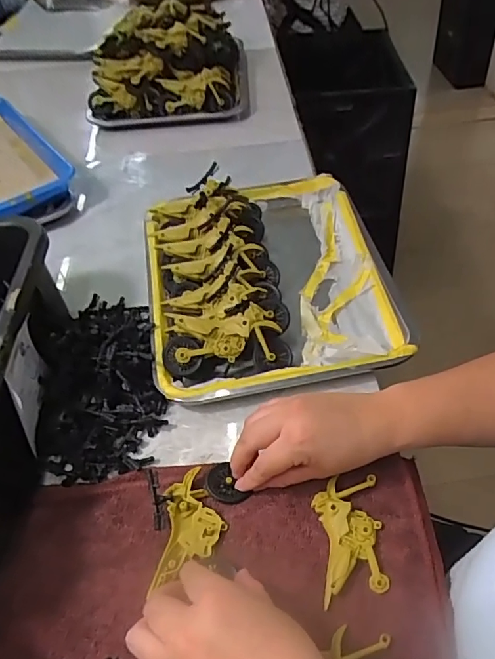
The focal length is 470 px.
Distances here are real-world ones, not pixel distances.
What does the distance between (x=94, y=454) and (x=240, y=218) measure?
329 mm

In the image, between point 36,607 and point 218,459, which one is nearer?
point 36,607

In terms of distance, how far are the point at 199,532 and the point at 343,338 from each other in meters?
0.242

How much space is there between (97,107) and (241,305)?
2.011 feet

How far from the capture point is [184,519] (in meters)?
0.357

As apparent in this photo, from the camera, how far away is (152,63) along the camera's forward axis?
3.008ft

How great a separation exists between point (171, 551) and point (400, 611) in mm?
174

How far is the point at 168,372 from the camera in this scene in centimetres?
47.1

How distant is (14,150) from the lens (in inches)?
33.78

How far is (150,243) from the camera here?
60.5 centimetres

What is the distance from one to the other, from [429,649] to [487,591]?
0.083 metres

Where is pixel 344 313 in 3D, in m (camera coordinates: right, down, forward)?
(0.108, -0.011, 0.520)

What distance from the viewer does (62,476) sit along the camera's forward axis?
414 mm

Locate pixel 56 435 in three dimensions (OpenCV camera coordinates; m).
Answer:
(-0.169, 0.101, 0.443)

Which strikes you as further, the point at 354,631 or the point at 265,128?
the point at 265,128

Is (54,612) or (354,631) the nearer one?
(354,631)

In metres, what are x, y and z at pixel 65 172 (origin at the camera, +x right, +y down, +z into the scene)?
(-0.234, -0.194, 0.749)

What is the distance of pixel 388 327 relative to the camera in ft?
1.618

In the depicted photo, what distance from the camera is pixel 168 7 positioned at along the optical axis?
98.5 centimetres

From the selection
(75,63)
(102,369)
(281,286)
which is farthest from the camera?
(75,63)

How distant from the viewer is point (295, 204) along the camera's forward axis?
0.703 m

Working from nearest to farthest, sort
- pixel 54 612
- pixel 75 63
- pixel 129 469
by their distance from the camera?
1. pixel 54 612
2. pixel 129 469
3. pixel 75 63

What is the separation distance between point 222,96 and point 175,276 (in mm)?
470
